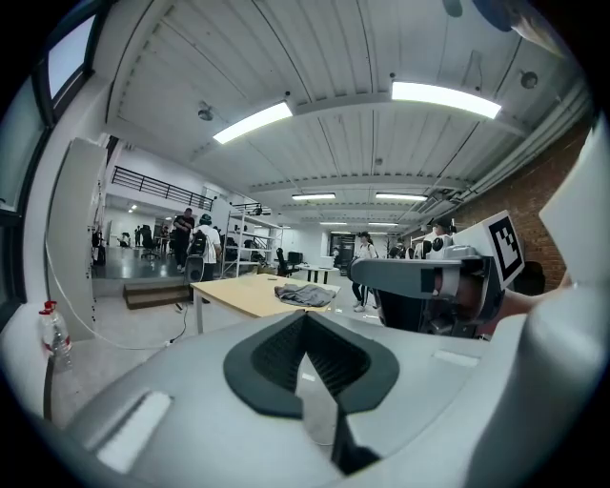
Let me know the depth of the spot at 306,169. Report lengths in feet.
10.1 ft
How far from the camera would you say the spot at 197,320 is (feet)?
3.0 ft
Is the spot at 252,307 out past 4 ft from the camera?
no
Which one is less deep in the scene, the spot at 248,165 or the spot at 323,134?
the spot at 323,134
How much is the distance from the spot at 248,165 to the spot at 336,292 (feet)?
10.6 ft
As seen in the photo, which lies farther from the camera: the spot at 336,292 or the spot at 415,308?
the spot at 336,292
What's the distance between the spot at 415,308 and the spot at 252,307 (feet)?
2.7 ft
